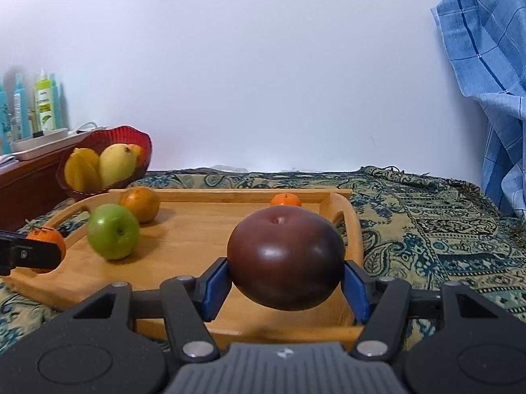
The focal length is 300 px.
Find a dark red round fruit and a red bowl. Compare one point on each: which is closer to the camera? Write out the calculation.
Dark red round fruit: pixel (286, 255), depth ≈ 12.1 cm
Red bowl: pixel (100, 139), depth ≈ 59.4 cm
Compare the depths: 12.1 < 59.4
Closer to the camera: dark red round fruit
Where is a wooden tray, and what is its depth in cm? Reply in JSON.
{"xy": [191, 229], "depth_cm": 33.7}
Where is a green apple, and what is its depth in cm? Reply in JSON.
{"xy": [113, 227], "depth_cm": 25.6}
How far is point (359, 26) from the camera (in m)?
0.573
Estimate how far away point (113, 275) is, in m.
0.250
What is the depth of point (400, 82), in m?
0.604
